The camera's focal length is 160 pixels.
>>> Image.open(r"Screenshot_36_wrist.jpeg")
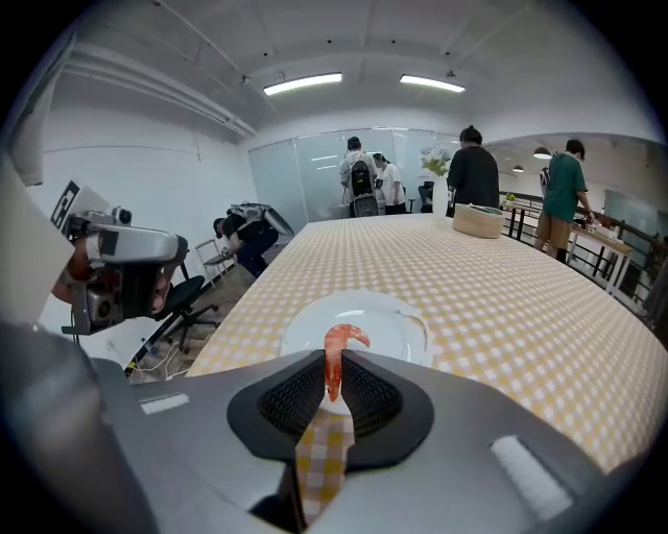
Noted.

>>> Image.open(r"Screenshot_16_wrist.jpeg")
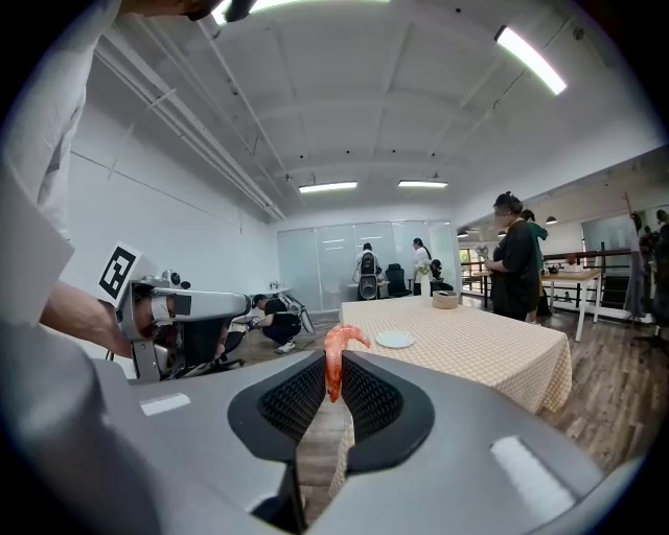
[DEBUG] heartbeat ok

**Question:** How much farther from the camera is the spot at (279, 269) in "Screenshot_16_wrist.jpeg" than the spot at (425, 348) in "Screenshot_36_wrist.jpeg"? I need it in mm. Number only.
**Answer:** 4042

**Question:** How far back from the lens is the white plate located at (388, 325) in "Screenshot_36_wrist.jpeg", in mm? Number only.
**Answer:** 164

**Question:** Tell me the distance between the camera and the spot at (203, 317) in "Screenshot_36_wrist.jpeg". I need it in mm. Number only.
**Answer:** 1383

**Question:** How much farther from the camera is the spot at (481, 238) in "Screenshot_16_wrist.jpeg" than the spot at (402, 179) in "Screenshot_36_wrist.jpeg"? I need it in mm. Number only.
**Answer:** 2144

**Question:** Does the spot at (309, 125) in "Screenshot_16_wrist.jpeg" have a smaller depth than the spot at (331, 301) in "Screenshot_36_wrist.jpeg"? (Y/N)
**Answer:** N

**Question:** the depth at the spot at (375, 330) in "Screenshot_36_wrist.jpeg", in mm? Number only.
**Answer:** 163

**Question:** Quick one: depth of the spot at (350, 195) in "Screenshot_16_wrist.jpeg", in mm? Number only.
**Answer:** 4253

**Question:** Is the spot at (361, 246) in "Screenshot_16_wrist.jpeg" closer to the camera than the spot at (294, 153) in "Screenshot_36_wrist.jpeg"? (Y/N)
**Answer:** N

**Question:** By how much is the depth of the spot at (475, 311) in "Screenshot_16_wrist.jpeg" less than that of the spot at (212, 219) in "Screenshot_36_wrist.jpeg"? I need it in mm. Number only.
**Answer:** 1454

